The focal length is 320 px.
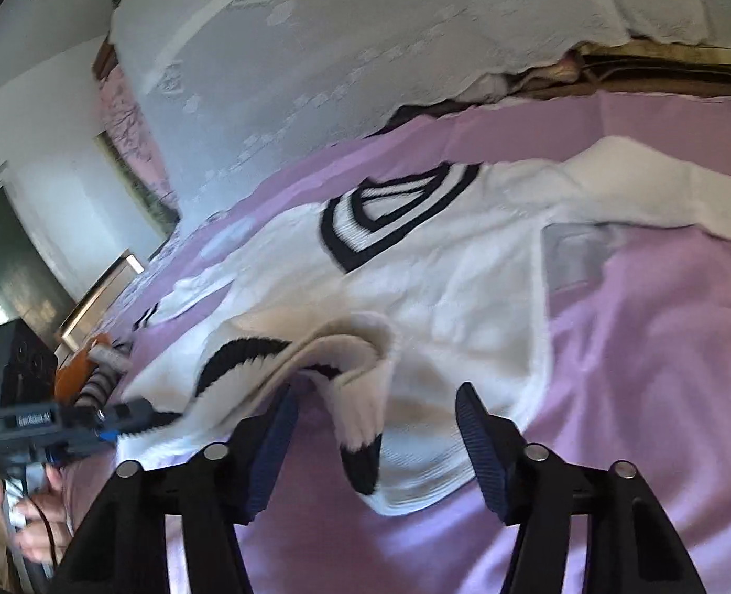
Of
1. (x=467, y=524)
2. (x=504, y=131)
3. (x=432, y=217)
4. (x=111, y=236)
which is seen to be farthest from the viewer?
(x=111, y=236)

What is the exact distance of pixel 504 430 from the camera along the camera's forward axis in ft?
0.263

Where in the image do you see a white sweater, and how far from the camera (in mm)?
(459, 286), 211 mm

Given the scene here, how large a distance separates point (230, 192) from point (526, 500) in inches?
43.32

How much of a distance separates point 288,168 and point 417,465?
79.9 cm

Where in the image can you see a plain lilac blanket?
(689, 370)

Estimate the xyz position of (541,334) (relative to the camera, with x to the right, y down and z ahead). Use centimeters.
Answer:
(9.2, 1.9, 15.0)

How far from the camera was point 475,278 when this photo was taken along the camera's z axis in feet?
0.687

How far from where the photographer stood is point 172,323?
44.6 centimetres

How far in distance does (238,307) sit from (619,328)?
0.347 meters

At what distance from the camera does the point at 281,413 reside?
96 millimetres

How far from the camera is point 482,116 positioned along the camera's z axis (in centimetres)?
44.2

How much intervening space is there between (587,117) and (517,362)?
37.8cm

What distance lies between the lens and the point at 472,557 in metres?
0.094

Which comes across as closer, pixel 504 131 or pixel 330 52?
pixel 504 131

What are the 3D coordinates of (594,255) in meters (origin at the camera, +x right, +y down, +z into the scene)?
(0.150, -0.029, 0.173)

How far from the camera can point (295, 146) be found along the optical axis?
82.7 centimetres

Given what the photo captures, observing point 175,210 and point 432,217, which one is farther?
point 175,210

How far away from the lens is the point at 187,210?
1.038 metres
